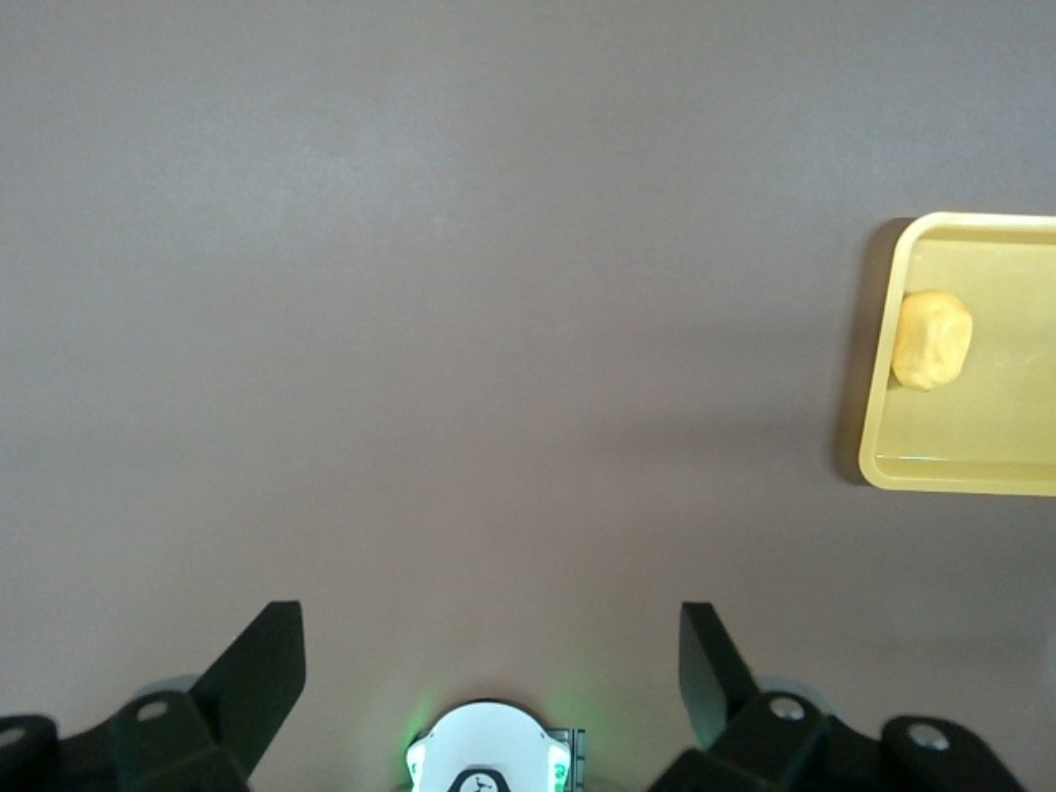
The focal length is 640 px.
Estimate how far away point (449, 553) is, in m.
0.678
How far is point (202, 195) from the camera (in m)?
0.595
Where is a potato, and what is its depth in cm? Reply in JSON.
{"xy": [933, 337], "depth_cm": 57.1}
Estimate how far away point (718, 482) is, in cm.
65.0
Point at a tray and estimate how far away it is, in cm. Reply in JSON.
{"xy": [977, 433], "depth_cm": 63.4}
